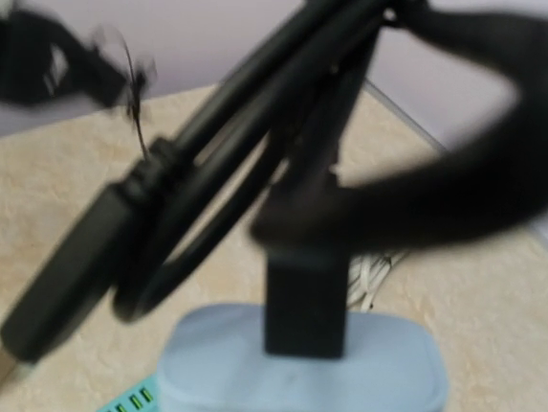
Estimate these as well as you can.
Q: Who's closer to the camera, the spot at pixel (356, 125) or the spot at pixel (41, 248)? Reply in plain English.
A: Between the spot at pixel (356, 125) and the spot at pixel (41, 248), the one more in the foreground is the spot at pixel (41, 248).
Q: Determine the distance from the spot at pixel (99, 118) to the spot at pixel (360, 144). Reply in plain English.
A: The spot at pixel (360, 144) lies at a distance from the spot at pixel (99, 118) of about 13.8 inches.
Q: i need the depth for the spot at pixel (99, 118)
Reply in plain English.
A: The spot at pixel (99, 118) has a depth from the camera of 24.7 inches.
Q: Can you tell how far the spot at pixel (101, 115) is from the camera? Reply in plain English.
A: The spot at pixel (101, 115) lies at roughly 24.9 inches from the camera.
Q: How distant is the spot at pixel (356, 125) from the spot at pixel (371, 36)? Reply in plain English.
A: The actual distance between the spot at pixel (371, 36) and the spot at pixel (356, 125) is close to 24.8 inches.
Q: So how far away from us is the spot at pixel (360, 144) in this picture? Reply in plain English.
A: The spot at pixel (360, 144) lies at roughly 25.5 inches from the camera.
